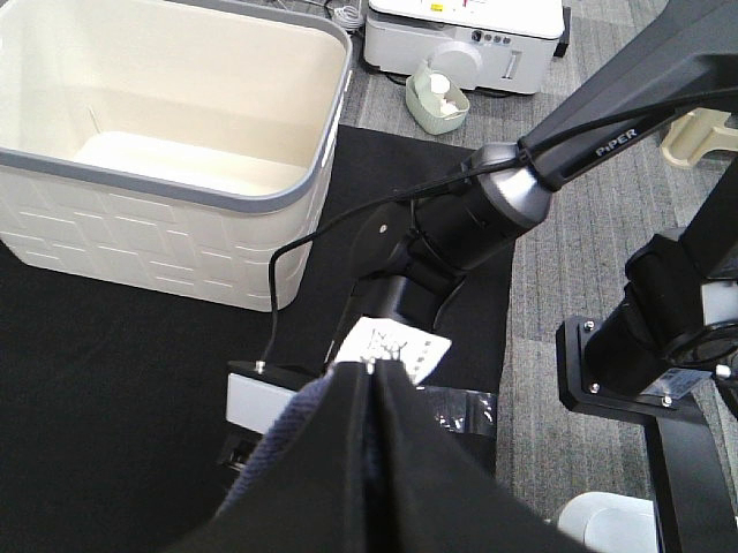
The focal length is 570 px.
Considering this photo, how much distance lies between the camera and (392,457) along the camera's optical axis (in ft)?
0.266

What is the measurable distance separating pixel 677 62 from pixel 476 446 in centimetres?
38.4

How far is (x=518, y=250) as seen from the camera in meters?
1.565

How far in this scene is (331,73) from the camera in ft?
2.010

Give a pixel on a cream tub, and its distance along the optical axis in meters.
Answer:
(174,115), 0.698 meters

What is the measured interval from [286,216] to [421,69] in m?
1.477

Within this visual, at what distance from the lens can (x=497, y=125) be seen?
189.2 centimetres

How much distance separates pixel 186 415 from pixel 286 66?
0.373 meters

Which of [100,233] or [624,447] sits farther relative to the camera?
[624,447]

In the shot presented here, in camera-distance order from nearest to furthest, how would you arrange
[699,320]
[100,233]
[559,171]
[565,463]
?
[559,171], [699,320], [100,233], [565,463]

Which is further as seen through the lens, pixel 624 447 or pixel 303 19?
pixel 624 447

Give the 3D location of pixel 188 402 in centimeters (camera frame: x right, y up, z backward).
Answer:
(-17.1, -14.5, -54.9)

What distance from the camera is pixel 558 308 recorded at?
1.466m

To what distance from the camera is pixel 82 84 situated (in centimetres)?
67.2

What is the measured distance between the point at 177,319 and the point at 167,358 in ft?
0.143

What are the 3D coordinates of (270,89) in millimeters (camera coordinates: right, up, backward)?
(-109, 183, -643)

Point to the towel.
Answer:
[278,455]

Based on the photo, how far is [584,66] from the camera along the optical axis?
83.28 inches

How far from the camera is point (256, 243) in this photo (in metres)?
0.489
